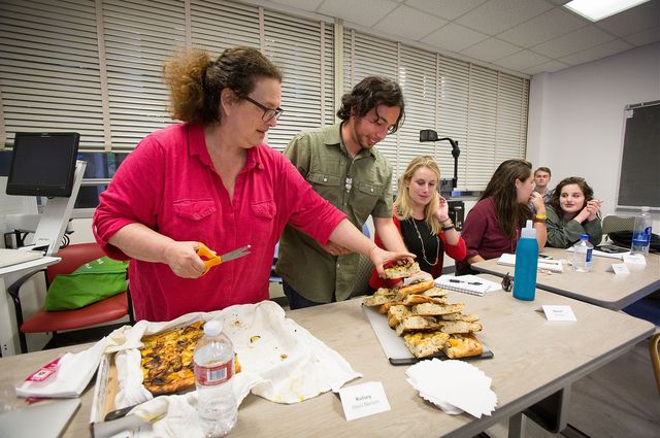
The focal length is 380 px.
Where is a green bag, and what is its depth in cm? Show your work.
Location: (87, 284)
Opposite edges: (43, 305), (127, 268)
Size in the image = √((127 − 43)² + (305 − 268)²) = 92 px
Physical size ≈ 43.3 cm
Distance = focal length × physical size / size in the image = 380 × 43.3 / 92 = 178.8 cm
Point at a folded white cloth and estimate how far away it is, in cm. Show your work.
Location: (257, 352)
Opposite edges: (117, 348), (360, 375)
Size in the image = √((360 − 117)² + (375 − 348)²) = 244 px
Physical size ≈ 51.3 cm
Distance = focal length × physical size / size in the image = 380 × 51.3 / 244 = 79.9 cm
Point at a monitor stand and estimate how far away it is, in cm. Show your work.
Location: (57, 217)
Opposite edges: (39, 249), (85, 162)
Size in the image = √((85 − 39)² + (249 − 162)²) = 98 px
Physical size ≈ 44.2 cm
Distance = focal length × physical size / size in the image = 380 × 44.2 / 98 = 171.4 cm
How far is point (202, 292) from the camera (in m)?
0.990
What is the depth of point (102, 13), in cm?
228.8
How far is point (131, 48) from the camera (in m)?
2.390
